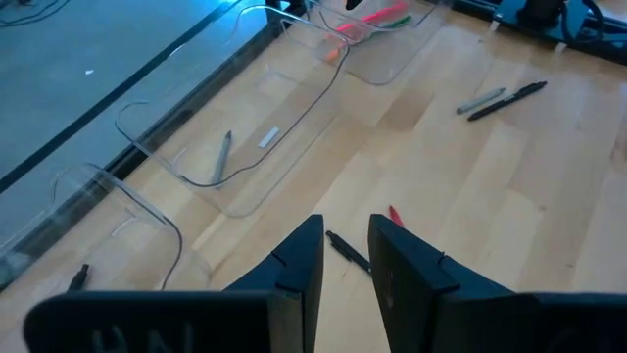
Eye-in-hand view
Q: what is distance of the spot at x=395, y=36 to the camera
Reply in plain English.
A: I'd say 55 centimeters.
Q: For this image, determine the depth of the spot at x=156, y=62. Reply in plain English.
A: I'd estimate 176 centimeters.
Q: Tell me the distance from the camera to the spot at x=163, y=283. Reply in plain English.
A: The depth is 36 centimeters.
